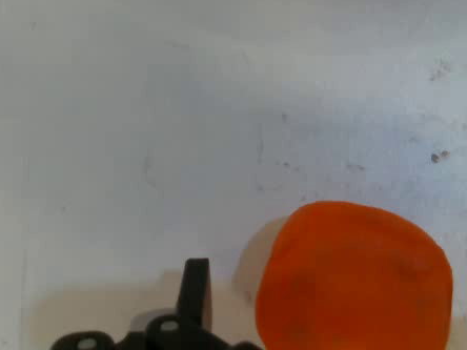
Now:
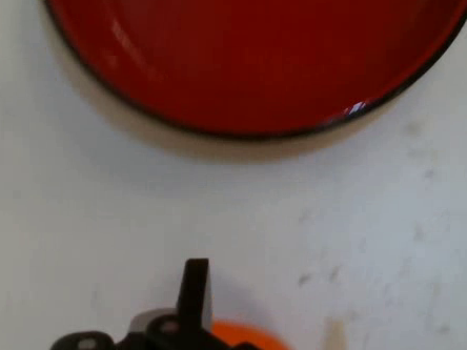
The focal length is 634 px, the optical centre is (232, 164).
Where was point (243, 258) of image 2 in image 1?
[353, 127]
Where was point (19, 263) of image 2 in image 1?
[48, 118]
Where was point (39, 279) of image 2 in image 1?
[75, 141]
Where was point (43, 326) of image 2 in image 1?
[80, 203]
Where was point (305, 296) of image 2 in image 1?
[437, 183]
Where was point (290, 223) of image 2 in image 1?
[422, 83]
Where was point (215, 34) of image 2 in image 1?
out of view
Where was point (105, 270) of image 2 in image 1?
[164, 134]
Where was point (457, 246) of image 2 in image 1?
out of view
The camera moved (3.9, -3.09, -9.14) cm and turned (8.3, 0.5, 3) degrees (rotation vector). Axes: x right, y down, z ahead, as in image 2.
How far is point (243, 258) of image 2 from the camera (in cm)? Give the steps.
Match in image 1: (353, 127)
Lens distortion: small
Corrected for the turn = (353, 127) rotated by (-8.3, -0.5, -3) degrees = (348, 213)
Disparity in x = 348 - 243 = 105 px
Pixels from centre = 348 - 232 = 116 px
Depth = (focal length * move right - pixels from centre * move ahead) / disparity = (634 * 3.9 - 116 * (-9.14)) / 105 = (2472.6 - (-1060.24)) / 105 = 3532.84 / 105 = 33.6 cm
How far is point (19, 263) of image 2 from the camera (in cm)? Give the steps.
Match in image 1: (48, 118)
Lens distortion: small
Corrected for the turn = (48, 118) rotated by (-8.3, -0.5, -3) degrees = (42, 220)
Disparity in y = 220 - 263 = -43 px
Pixels from centre = 220 - 164 = 56 px
Depth = (focal length * move down - pixels from centre * move ahead) / disparity = (634 * (-3.09) - 56 * (-9.14)) / (-43) = (-1959.06 - (-511.84)) / (-43) = -1447.22 / (-43) = 33.7 cm
